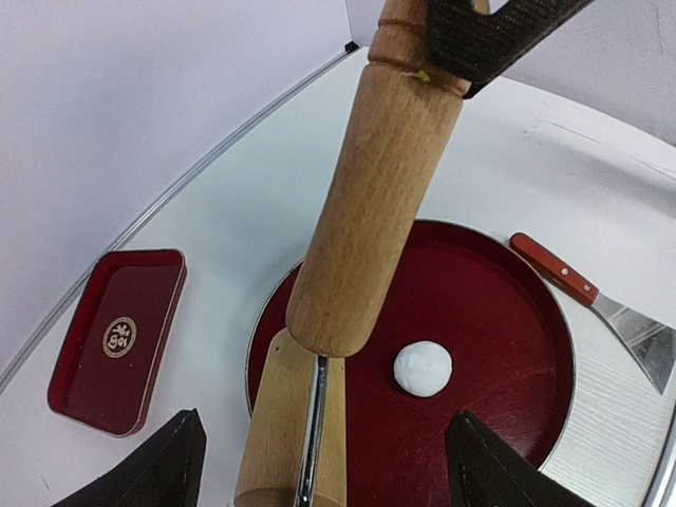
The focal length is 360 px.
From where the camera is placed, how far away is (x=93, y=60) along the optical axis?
1.207ft

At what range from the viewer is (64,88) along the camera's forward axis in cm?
35.4

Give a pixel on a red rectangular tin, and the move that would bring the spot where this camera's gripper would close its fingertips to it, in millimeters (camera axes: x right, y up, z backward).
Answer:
[114, 338], offset (-270, -63, -295)

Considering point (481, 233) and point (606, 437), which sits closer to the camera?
point (606, 437)

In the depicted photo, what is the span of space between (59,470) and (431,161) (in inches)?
19.71

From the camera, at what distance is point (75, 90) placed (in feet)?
1.210

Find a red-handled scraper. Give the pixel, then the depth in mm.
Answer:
(592, 300), 299 mm

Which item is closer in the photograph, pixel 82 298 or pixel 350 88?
pixel 82 298

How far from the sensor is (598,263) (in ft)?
1.083

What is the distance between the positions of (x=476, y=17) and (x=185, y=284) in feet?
1.400

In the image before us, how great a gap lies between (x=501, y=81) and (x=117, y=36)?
2.086ft

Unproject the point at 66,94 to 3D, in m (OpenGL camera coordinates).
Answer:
(-0.349, 0.202, -0.359)

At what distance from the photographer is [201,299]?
403mm

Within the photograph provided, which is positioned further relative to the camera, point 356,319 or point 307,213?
point 307,213

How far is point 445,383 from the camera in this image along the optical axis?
279 mm

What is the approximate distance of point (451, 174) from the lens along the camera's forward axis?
44.6 cm

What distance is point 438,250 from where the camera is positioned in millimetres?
380

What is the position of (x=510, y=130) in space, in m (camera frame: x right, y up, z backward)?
(0.276, 0.177, -0.481)

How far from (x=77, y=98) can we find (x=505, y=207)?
1.887 feet
